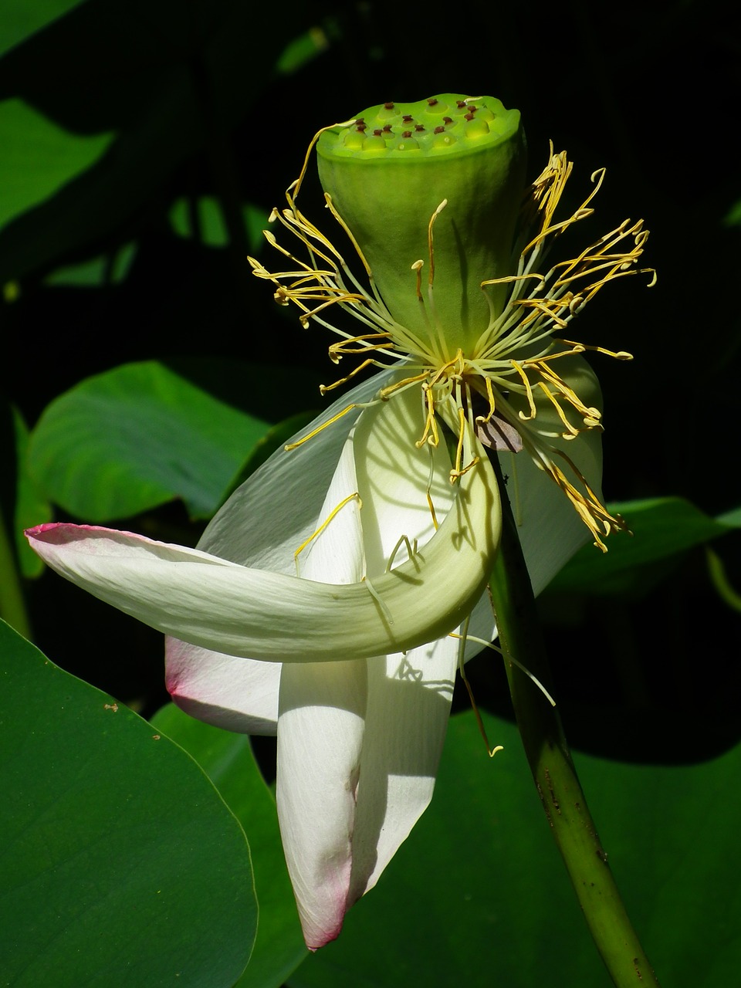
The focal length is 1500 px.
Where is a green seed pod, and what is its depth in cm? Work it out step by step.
Position in the image: (406, 201)
Edge pixels: (410, 103), (465, 353)
Size in pixels = √((465 - 410)² + (353 - 103)²) = 256 px
Real size ≈ 4.7 cm
Depth = focal length × real size / size in pixels = 1500 × 4.7 / 256 = 27.5 cm
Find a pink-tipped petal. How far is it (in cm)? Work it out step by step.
Position in the image: (323, 731)
Edge pixels: (311, 949), (351, 438)
Size in pixels = √((351 - 311)² + (949 - 438)²) = 513 px
Real size ≈ 9.7 cm
Depth = focal length × real size / size in pixels = 1500 × 9.7 / 513 = 28.4 cm
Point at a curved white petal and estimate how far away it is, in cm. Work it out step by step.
Position in the image: (281, 599)
Edge pixels: (63, 575), (482, 587)
Size in pixels = √((482 - 63)² + (587 - 575)²) = 419 px
Real size ≈ 7.6 cm
Depth = focal length × real size / size in pixels = 1500 × 7.6 / 419 = 27.2 cm
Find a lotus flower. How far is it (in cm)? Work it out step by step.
Position in the image: (384, 485)
Edge pixels: (306, 942), (508, 112)
Size in pixels = √((508 - 306)² + (942 - 112)²) = 854 px
Real size ≈ 16.6 cm
Depth = focal length × real size / size in pixels = 1500 × 16.6 / 854 = 29.2 cm
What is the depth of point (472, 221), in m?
0.276
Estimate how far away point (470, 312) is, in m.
0.291
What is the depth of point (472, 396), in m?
0.299
